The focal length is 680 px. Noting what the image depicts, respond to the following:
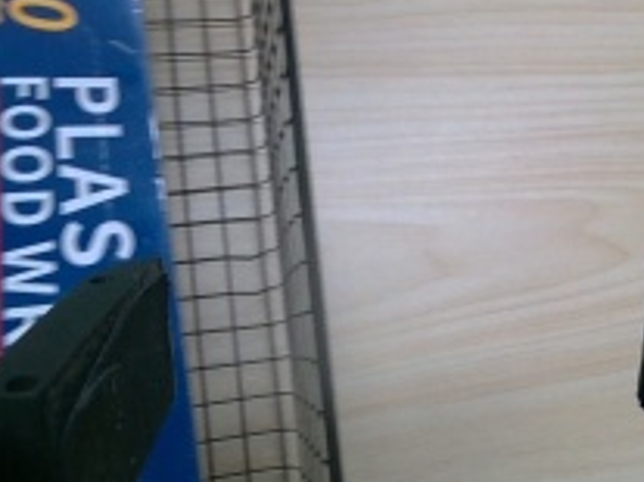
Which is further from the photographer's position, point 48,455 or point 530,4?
point 530,4

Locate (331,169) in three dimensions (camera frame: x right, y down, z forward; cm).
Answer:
(0.4, -2.7, 26.2)

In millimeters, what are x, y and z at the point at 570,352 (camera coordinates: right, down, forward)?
(101, 46, 270)

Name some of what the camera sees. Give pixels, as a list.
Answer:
- black wire basket (297, 268)
- blue plastic food wrap box (57, 194)

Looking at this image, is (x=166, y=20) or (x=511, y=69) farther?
(x=511, y=69)

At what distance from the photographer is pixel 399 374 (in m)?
0.255

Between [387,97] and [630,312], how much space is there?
0.442 feet

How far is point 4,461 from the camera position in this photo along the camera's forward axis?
6.9 cm

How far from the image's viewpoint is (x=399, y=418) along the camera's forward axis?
0.830ft

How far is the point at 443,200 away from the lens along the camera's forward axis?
26.9cm

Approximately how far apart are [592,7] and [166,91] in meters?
0.188

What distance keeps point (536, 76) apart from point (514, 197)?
54mm

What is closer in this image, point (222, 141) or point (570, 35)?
point (222, 141)

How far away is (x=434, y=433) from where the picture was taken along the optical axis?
0.834ft

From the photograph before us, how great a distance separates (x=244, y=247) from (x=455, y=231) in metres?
0.084

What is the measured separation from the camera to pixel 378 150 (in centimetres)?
26.7

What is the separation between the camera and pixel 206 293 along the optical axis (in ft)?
0.810

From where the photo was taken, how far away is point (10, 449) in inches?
2.70
